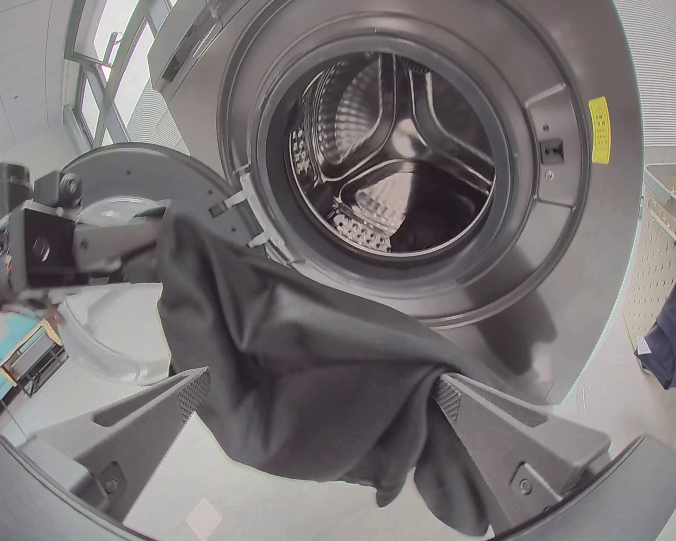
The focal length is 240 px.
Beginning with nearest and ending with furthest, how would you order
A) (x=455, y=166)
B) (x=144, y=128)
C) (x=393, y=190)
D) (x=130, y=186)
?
(x=130, y=186) < (x=455, y=166) < (x=393, y=190) < (x=144, y=128)

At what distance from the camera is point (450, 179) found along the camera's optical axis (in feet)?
1.50

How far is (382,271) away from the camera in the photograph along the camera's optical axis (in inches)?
14.42

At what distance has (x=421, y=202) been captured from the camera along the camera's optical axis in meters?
0.52

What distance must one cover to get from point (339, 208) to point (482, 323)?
449mm

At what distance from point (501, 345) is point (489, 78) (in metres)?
0.32

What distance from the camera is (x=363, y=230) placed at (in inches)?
23.35

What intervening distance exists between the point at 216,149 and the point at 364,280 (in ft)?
1.02

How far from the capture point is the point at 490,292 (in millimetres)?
265

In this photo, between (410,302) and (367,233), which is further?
(367,233)

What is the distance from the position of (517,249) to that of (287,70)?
0.31 meters

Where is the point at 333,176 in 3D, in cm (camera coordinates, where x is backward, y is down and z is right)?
(-59.0, -24.5, -0.9)

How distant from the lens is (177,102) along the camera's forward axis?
10.90 inches

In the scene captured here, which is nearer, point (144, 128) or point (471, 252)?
point (471, 252)

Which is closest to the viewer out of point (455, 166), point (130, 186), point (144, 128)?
point (130, 186)

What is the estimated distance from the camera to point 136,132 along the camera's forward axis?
1.45m

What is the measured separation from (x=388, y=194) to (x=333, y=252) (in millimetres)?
257

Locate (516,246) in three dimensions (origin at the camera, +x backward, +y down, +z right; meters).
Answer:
(-0.218, -0.022, 0.189)

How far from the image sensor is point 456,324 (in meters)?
0.31

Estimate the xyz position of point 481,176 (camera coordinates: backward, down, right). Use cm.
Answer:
(-42.7, -18.7, 30.0)

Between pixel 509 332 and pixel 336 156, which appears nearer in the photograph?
pixel 509 332

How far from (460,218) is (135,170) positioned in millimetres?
620

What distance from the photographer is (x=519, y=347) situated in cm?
28.4
